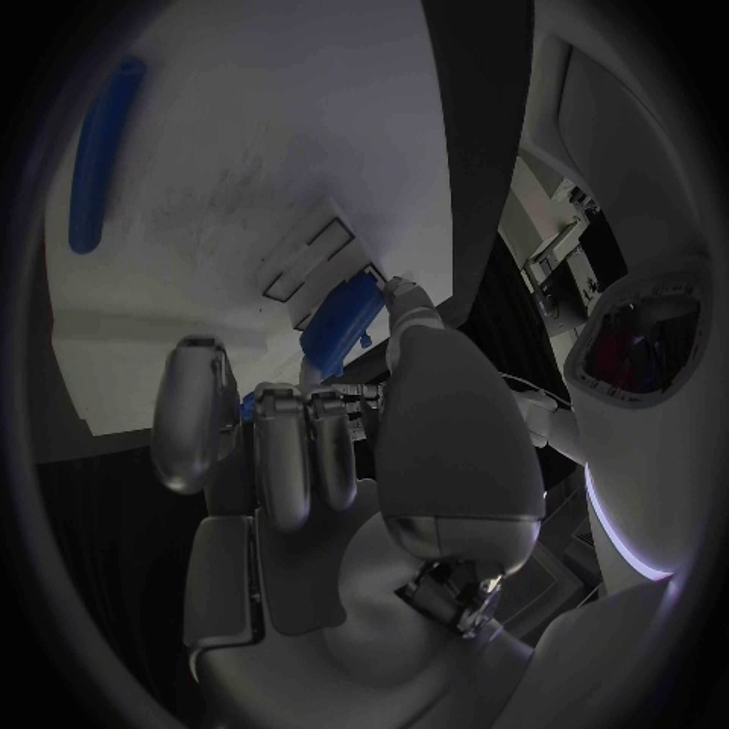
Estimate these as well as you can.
Does pixel column 278, row 158 fall at a range of less than 4 cm from the camera? Write 1 for yes and 0 for no.

0

How far is pixel column 497, row 255 from me, looking through this camera? (Unit: centimetres) Just the number.

108.4

Give me the range from the camera to pixel column 471, row 242. (Unit: centimetres) Just the number.

19.0

Where along the depth axis is pixel column 521, row 260, counting from the camera? (Unit: centimetres) Just the number.

101.5

